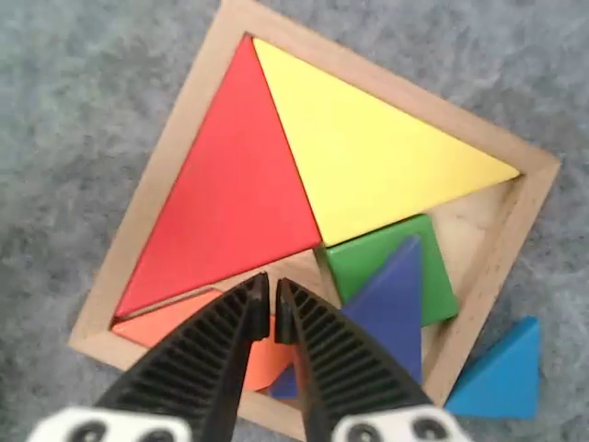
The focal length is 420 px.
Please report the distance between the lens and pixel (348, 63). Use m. The camera is 0.133 metres from pixel (348, 63).
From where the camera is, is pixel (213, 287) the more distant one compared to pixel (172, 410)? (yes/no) yes
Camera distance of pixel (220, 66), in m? The camera is 0.131 metres from pixel (220, 66).
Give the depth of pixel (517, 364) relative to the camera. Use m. It's roughly 0.144 metres from the lens.
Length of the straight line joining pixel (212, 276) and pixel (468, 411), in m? About 0.099 metres.
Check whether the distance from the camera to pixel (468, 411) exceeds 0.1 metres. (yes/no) yes
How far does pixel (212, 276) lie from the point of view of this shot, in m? Somewhere near 0.135 metres.
